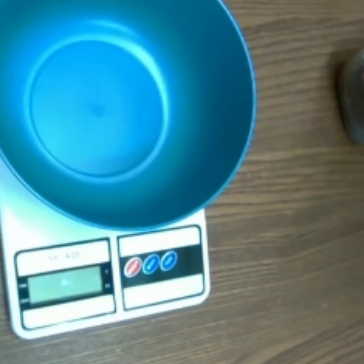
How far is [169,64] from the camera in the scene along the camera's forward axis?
0.357 metres

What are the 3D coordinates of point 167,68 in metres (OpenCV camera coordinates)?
(-0.011, -0.079, 0.358)

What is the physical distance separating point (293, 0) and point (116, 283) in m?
0.303

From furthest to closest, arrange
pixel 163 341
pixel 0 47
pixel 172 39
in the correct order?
pixel 163 341 → pixel 172 39 → pixel 0 47

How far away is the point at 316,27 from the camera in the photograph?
484 mm

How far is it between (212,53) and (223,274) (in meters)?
0.180

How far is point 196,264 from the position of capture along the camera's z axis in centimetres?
38.6

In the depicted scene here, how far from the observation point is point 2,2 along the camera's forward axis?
0.261 m

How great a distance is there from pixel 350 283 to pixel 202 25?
0.280 metres

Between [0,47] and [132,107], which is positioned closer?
[0,47]

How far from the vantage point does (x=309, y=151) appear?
0.466 meters

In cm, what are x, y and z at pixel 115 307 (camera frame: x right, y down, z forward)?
(-4.9, 9.1, 35.7)

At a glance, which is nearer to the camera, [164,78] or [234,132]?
[234,132]

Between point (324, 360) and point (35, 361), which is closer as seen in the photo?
point (35, 361)

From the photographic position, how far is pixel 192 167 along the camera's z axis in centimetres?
33.4

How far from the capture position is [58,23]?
0.322m

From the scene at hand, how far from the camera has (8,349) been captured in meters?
0.336

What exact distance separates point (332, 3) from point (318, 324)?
297 millimetres

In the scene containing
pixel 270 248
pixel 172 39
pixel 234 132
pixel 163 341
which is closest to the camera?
pixel 234 132

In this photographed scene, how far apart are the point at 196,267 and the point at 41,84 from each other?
0.577ft

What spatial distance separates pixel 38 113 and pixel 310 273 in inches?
10.83

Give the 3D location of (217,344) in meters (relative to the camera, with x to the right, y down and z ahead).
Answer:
(0.028, 0.132, 0.407)

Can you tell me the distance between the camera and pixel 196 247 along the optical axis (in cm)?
38.6
